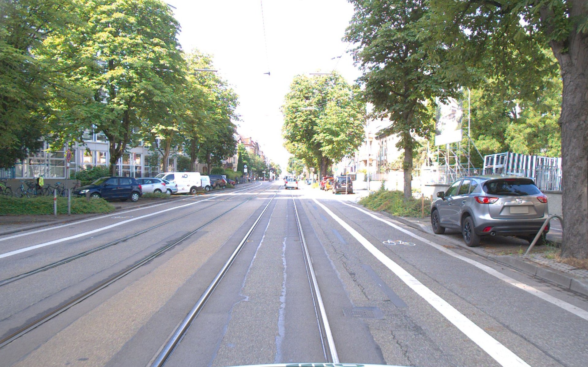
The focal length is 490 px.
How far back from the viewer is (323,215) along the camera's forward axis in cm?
2173

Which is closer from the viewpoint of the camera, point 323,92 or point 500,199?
point 500,199

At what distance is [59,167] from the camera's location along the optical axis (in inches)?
1585

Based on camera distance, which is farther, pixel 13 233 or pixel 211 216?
pixel 211 216

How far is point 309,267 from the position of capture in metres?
8.89

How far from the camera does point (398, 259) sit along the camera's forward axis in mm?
10080

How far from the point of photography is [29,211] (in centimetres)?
2004

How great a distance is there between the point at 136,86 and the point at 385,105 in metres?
15.9

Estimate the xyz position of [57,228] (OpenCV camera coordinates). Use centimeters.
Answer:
(-842, 159, 1728)

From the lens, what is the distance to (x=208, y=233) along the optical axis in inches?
567

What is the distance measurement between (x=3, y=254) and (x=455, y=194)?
36.4ft

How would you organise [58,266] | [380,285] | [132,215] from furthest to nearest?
[132,215] > [58,266] > [380,285]

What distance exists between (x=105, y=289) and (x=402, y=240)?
8461 mm

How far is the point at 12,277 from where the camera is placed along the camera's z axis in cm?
786

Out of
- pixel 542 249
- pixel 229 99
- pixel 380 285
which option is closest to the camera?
pixel 380 285

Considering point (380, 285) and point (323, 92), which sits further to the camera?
point (323, 92)

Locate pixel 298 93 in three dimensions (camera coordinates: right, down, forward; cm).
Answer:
(-5, -1182, 7062)

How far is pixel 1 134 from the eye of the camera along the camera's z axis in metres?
17.5

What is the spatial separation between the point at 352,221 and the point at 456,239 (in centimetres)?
632

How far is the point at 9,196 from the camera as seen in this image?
2032cm

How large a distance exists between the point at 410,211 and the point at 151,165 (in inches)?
1934

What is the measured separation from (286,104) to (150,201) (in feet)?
126

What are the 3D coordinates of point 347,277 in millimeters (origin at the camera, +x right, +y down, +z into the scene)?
(783, 1492, 7931)
